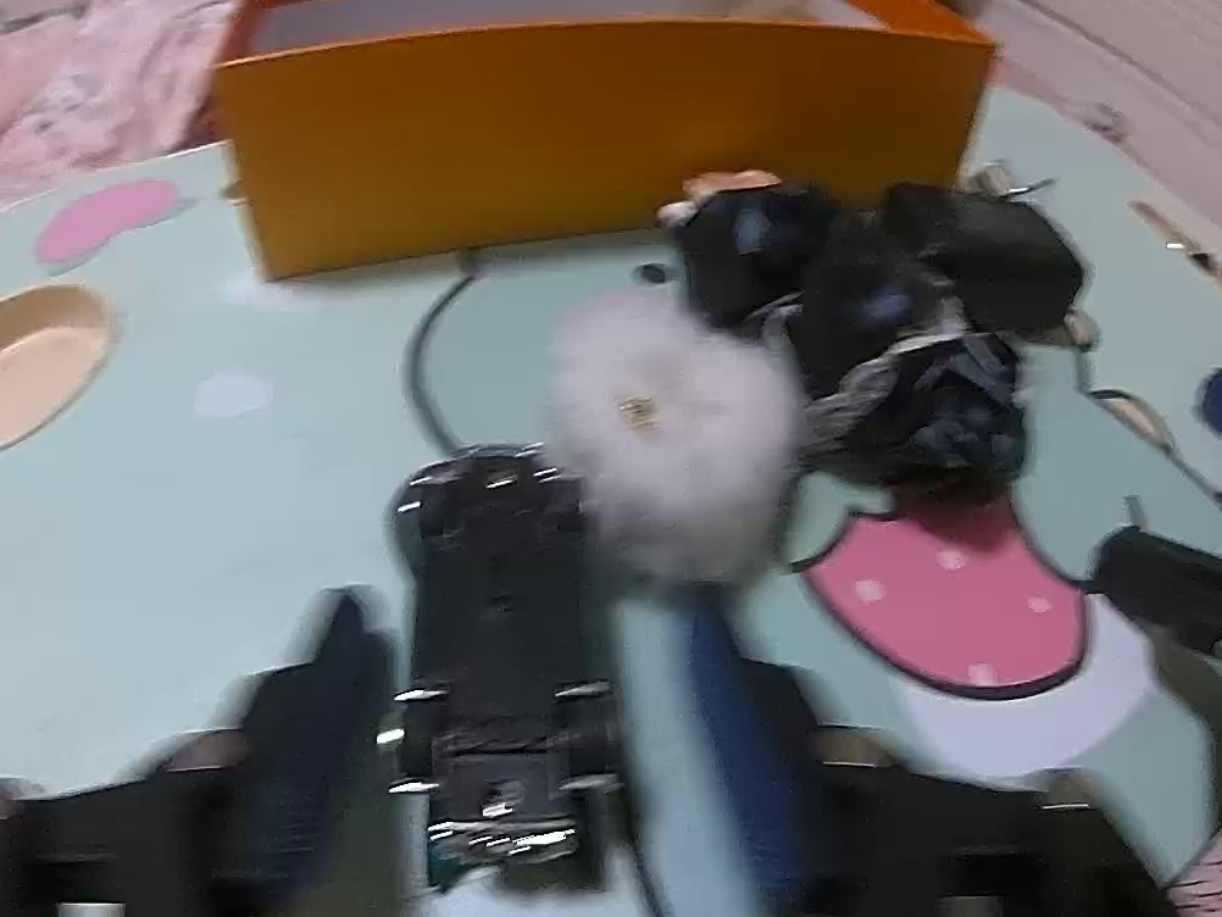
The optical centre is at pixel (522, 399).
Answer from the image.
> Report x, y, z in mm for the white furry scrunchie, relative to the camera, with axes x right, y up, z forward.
[24, 0, 127]
